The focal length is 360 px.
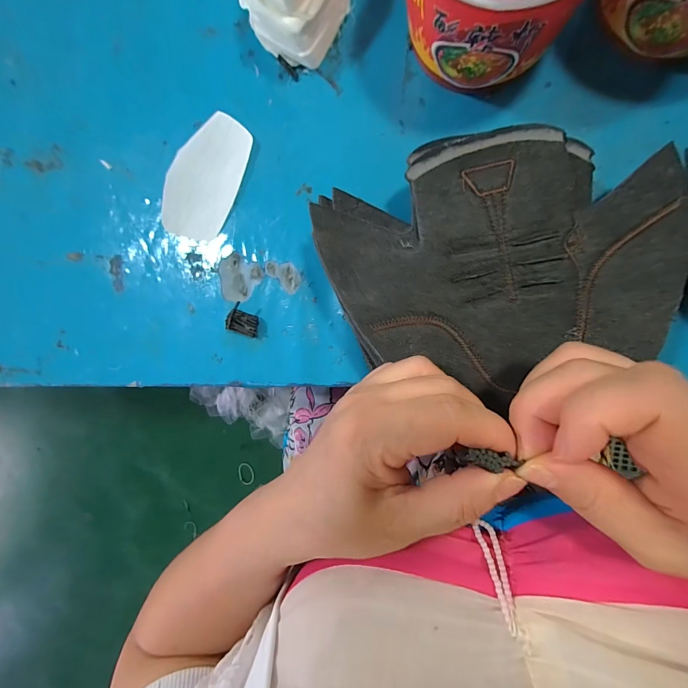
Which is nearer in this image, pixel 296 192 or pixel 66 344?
pixel 296 192

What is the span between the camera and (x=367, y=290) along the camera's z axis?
0.693 ft

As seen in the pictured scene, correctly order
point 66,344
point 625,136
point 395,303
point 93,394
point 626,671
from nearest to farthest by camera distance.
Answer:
point 626,671 → point 395,303 → point 625,136 → point 66,344 → point 93,394

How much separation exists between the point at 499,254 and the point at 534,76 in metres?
0.145

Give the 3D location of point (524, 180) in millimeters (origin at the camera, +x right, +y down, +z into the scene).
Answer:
(100, -91, 199)

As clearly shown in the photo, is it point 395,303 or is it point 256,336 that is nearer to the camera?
point 395,303

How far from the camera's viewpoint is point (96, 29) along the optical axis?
0.281m

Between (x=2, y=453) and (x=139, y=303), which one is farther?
(x=2, y=453)

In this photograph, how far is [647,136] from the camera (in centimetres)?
23.9

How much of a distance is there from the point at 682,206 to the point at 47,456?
60.39 inches

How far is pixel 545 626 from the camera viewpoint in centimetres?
14.8

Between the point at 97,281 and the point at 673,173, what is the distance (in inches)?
15.45

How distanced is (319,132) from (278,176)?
44mm

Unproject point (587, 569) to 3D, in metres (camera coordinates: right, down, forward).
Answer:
(0.109, 0.101, 0.160)

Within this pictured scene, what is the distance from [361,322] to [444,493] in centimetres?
10.4

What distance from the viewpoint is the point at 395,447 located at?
145 mm

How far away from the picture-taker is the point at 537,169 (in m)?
0.199

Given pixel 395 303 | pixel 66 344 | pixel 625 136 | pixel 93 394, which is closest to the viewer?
pixel 395 303

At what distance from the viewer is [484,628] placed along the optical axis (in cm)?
15.2

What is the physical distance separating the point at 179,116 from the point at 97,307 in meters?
0.164

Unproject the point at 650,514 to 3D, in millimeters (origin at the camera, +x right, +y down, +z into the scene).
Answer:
(112, 62, 131)

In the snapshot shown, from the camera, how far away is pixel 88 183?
0.933ft

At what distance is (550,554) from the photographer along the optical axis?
0.167 m
